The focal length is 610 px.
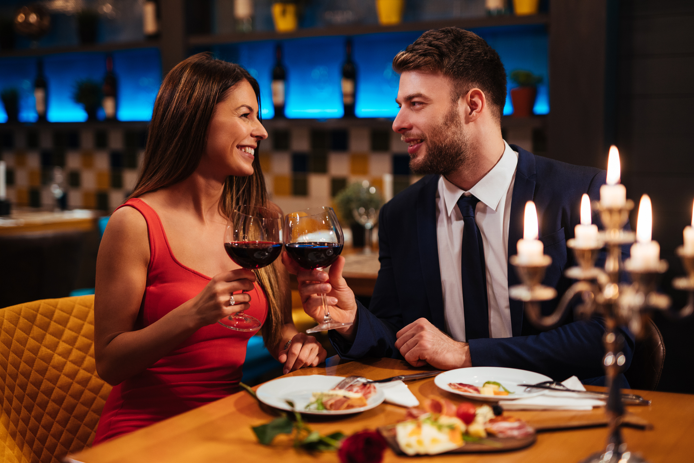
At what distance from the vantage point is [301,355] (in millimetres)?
1366

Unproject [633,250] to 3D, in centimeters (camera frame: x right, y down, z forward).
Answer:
(34, 2, 72)

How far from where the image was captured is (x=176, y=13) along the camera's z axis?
364 centimetres

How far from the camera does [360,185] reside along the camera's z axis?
2.99 meters

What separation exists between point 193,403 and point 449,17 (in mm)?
2543

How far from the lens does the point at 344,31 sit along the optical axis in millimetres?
3270

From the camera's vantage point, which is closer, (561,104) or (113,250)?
(113,250)

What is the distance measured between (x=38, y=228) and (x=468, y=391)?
3301 mm

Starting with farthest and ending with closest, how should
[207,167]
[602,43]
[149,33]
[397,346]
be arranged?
[149,33] > [602,43] > [207,167] > [397,346]

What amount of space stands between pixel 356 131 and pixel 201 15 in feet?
3.98

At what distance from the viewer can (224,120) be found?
157cm

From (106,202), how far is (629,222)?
356 centimetres

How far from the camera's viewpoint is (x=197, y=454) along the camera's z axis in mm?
857

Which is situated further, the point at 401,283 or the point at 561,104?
the point at 561,104

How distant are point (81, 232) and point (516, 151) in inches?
96.9

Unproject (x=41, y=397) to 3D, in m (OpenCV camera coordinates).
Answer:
(-0.71, 0.38, 1.41)

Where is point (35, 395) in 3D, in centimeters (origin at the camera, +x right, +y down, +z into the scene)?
(-72, 38, 140)

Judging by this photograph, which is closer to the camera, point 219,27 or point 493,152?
point 493,152

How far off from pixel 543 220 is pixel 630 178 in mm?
1670

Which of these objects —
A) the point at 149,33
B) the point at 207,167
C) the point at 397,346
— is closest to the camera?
the point at 397,346

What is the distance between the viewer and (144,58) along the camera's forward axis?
4.30 meters

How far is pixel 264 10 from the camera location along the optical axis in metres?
3.80

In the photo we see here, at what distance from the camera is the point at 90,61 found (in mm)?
4539
